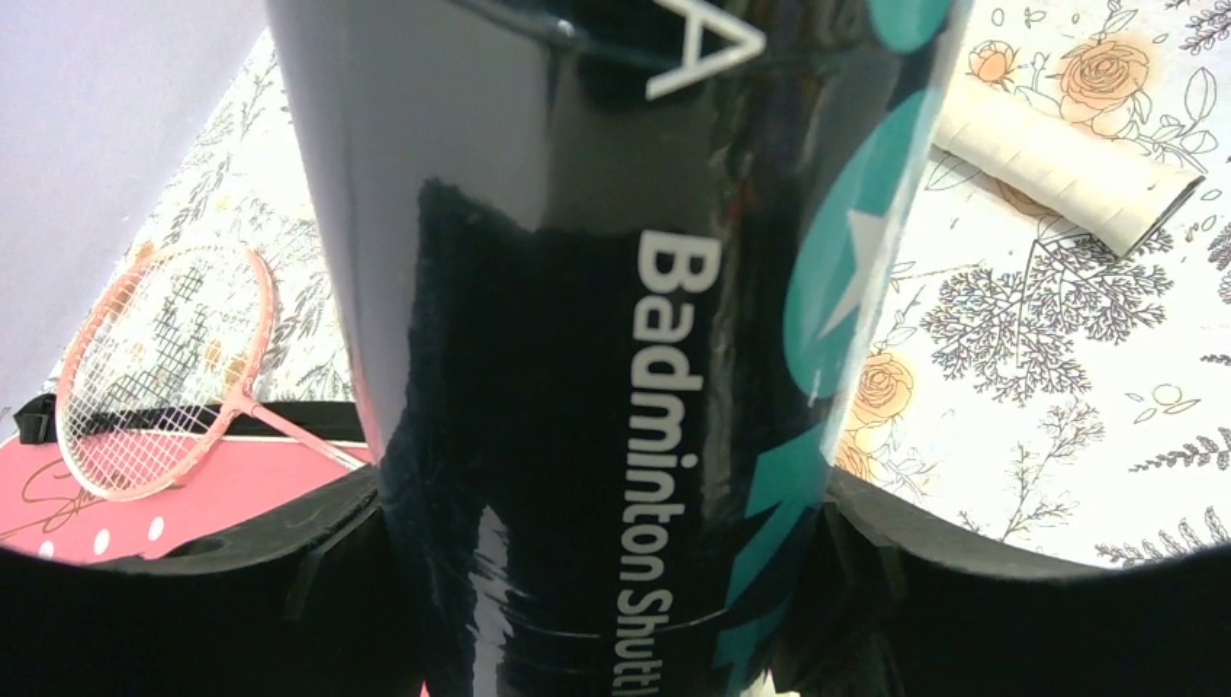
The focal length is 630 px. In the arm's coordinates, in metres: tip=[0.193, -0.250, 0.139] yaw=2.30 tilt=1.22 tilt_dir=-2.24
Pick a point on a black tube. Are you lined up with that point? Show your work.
Black tube: pixel (604, 188)
Where the gripper would land if lowered straight down: (746, 484)
Error right in the picture ≈ 0.046 m, after correcting for the viewing angle (in raw pixels, the point is left of the landing spot)
Error up in the picture ≈ 0.000 m
Picture right, in the arm's axes = (cos(yaw), sin(yaw)) = (cos(2.30), sin(2.30)) = (-0.666, 0.746)
Picture up, in the arm's axes = (-sin(yaw), cos(yaw)) = (-0.746, -0.666)
Move = error right × picture right + error up × picture up = 0.046 × (-0.666, 0.746) + 0.000 × (-0.746, -0.666) = (-0.031, 0.034) m
New position = tip + move = (0.193, -0.250) + (-0.031, 0.034) = (0.162, -0.216) m
Length of the move = √((-0.031)² + 0.034²) = 0.046 m
Lined up (within 0.02 m)? 0.046 ≥ 0.02, so no
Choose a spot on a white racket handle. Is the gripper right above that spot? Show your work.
White racket handle: pixel (1117, 192)
Where the gripper would land if lowered straight down: (746, 484)
Error right in the picture ≈ 0.137 m
Error up in the picture ≈ 0.086 m
Picture right, in the arm's axes = (cos(yaw), sin(yaw)) = (cos(2.30), sin(2.30)) = (-0.666, 0.746)
Picture up, in the arm's axes = (-sin(yaw), cos(yaw)) = (-0.746, -0.666)
Move = error right × picture right + error up × picture up = 0.137 × (-0.666, 0.746) + 0.086 × (-0.746, -0.666) = (-0.155, 0.045) m
New position = tip + move = (0.193, -0.250) + (-0.155, 0.045) = (0.038, -0.205) m
Length of the move = √((-0.155)² + 0.045²) = 0.161 m
Lined up (within 0.02 m)? 0.161 ≥ 0.02, so no
